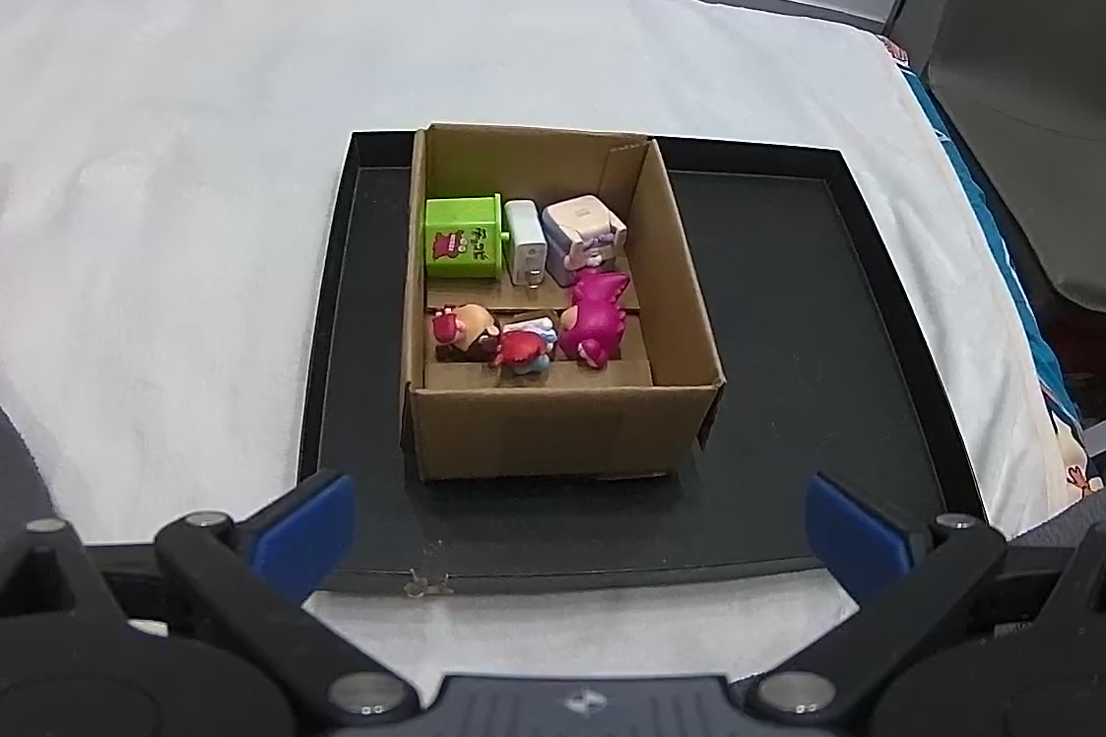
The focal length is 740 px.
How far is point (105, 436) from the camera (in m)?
0.392
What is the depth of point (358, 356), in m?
0.449
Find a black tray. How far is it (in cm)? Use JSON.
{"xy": [798, 335], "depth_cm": 50.9}
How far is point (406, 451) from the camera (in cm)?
41.2
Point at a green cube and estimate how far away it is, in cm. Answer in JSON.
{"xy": [462, 238], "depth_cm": 45.3}
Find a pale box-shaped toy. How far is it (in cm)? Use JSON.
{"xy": [579, 230], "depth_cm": 46.8}
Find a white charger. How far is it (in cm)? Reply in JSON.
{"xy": [527, 243], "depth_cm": 46.4}
